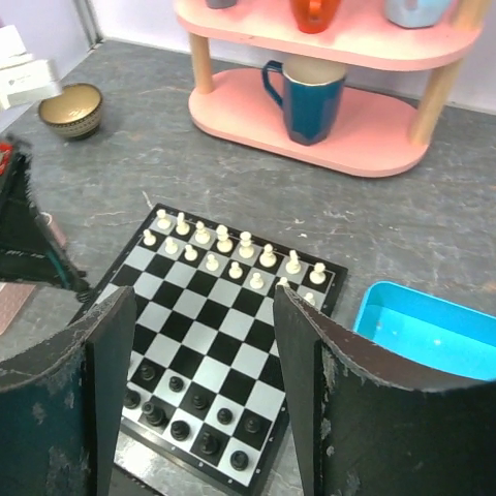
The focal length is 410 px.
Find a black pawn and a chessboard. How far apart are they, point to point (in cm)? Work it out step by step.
Black pawn: pixel (239, 457), depth ≈ 38.9 cm
Chessboard: pixel (205, 402), depth ≈ 42.0 cm
Gap in the image plane ≈ 5.3 cm
Depth gap = 42.0 - 38.9 = 3.1 cm
Total distance = sqrt(gap in the image plane^2 + depth gap^2) = sqrt(5.3^2 + 3.1^2) = 6.1 cm
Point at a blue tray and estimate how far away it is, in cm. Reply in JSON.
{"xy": [441, 335], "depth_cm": 45.0}
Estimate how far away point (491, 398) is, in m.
0.041
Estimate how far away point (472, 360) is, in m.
0.431
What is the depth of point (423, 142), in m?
0.578
